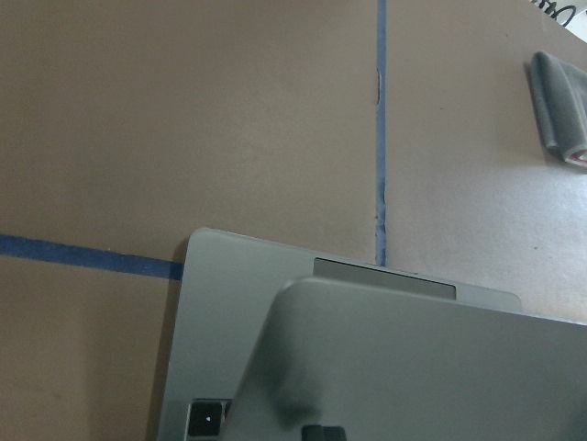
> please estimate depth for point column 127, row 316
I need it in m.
0.227 m
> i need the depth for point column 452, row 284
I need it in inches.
13.6 in
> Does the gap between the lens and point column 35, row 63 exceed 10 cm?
yes
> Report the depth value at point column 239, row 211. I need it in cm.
27.3 cm
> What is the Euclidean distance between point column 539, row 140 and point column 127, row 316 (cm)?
46.9 cm
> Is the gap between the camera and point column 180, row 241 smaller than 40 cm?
yes
